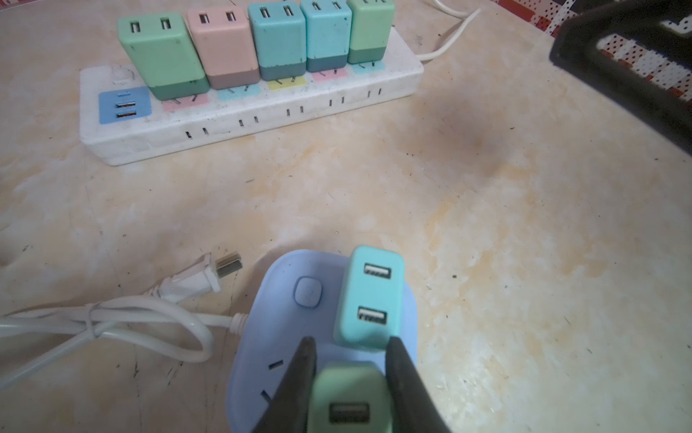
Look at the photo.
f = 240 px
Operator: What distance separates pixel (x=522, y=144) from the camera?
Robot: 268mm
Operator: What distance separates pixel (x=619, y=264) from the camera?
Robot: 216mm
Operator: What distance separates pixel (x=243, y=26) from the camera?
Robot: 176mm
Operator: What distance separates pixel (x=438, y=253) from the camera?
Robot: 200mm
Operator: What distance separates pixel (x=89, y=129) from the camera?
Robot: 176mm
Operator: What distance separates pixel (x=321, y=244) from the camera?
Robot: 191mm
